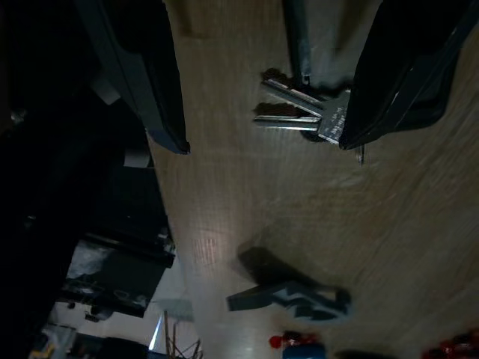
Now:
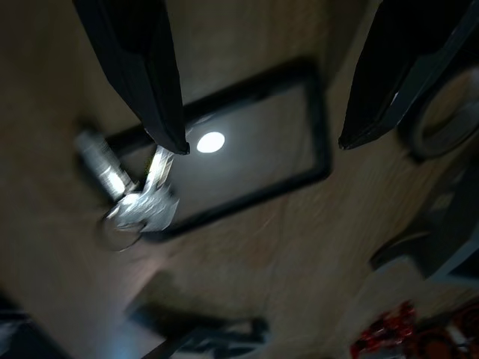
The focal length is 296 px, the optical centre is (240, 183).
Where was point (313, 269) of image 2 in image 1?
[418, 255]
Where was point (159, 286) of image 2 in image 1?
[274, 233]
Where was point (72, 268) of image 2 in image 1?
[216, 197]
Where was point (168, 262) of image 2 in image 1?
[291, 212]
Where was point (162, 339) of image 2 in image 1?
[255, 284]
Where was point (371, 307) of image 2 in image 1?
[463, 316]
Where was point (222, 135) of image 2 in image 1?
hidden
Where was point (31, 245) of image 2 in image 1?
[197, 170]
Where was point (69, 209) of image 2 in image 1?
[237, 145]
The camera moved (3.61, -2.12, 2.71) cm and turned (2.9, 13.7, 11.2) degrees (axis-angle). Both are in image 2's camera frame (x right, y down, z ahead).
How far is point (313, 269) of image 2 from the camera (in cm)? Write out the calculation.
Same point in image 1: (418, 255)
Lens distortion: small
Corrected for the turn = (418, 255) rotated by (-2.9, -13.7, -11.2) degrees = (344, 236)
Parallax in y = 236 - 269 = -33 px
Pixels from centre = 236 - 183 = 53 px
Depth = (focal length * move down - pixels from centre * move ahead) / parallax = (296 * (-2.12) - 53 * 2.71) / (-33) = (-627.52 - 143.63) / (-33) = -771.15 / (-33) = 23.4 cm
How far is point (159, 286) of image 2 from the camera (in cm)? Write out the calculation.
Same point in image 1: (274, 233)
Lens distortion: small
Corrected for the turn = (274, 233) rotated by (-2.9, -13.7, -11.2) degrees = (214, 248)
Parallax in x = 214 - 159 = 55 px
Pixels from centre = 214 - 240 = -26 px
Depth = (focal length * move right - pixels from centre * move ahead) / parallax = (296 * 3.61 - (-26) * 2.71) / 55 = (1068.56 - (-70.46)) / 55 = 1139.02 / 55 = 20.7 cm
